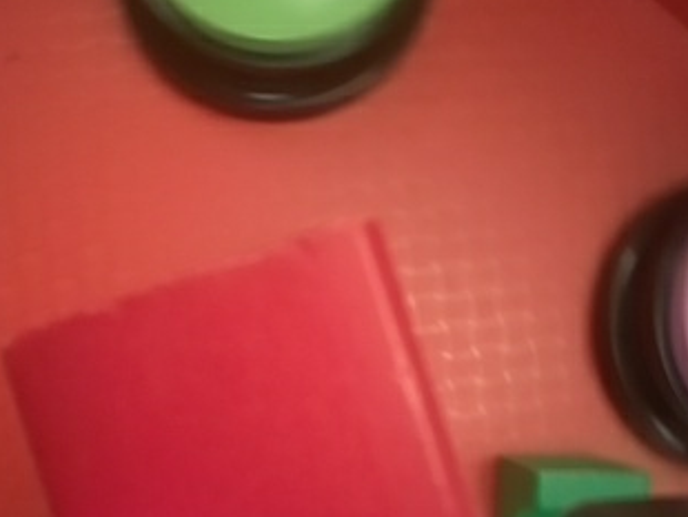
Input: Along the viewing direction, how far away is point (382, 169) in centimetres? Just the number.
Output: 21
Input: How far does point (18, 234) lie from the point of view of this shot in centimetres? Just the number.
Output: 20
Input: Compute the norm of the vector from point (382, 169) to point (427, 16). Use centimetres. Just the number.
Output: 5
